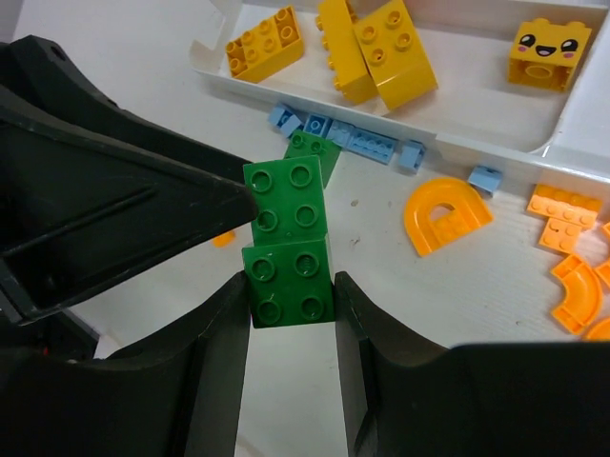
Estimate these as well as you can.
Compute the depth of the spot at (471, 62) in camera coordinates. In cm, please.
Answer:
23.2 cm
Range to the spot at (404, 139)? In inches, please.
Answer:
9.4 in
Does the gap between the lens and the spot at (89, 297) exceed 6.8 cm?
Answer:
yep
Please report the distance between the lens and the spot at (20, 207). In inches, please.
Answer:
4.8 in
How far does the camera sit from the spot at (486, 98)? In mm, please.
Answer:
227 mm
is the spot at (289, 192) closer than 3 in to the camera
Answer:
nope
